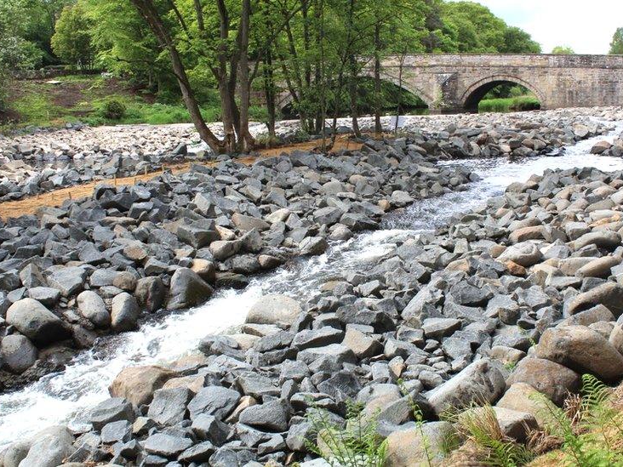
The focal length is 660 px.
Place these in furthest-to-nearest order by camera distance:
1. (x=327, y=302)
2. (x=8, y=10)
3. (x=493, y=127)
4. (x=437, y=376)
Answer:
(x=8, y=10) > (x=493, y=127) > (x=327, y=302) > (x=437, y=376)

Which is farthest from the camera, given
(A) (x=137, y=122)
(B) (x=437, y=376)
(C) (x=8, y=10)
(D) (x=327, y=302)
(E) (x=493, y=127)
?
(A) (x=137, y=122)

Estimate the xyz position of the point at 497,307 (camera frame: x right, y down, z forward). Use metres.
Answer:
(1.66, 0.66, 5.80)

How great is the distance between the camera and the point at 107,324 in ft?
24.0

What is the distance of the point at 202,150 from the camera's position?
58.6 feet

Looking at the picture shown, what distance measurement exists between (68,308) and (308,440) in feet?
14.1

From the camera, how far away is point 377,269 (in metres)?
7.92

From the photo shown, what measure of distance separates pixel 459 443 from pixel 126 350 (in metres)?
4.31

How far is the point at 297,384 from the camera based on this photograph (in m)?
4.92

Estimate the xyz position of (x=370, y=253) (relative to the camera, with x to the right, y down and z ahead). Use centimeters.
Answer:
(84, 28, 922)

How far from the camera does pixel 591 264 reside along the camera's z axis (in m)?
6.32

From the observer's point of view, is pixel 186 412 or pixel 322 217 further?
pixel 322 217

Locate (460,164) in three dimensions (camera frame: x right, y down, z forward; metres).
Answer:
(3.77, -1.74, 16.40)

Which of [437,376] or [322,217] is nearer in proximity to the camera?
[437,376]

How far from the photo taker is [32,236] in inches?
362

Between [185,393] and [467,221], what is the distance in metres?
6.19

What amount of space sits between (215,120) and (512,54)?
18.1m

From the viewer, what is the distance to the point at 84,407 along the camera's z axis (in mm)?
5651

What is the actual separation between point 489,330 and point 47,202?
9.12 m

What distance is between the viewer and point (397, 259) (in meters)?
8.17

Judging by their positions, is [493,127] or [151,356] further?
[493,127]

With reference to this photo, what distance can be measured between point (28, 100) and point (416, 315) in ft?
95.0

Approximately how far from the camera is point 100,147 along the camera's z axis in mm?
22271
